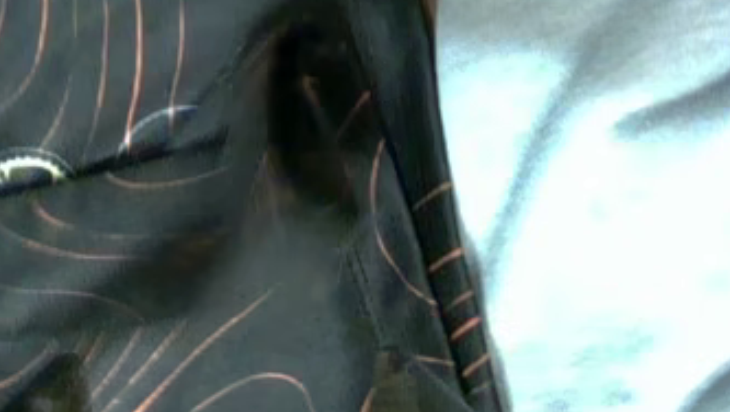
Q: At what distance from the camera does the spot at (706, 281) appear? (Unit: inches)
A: approximately 7.1in
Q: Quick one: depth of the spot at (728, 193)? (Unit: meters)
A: approximately 0.175m
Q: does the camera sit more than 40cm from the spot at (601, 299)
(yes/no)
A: no
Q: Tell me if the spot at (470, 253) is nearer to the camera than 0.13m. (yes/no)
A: no
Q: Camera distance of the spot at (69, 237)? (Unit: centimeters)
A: approximately 19.6cm
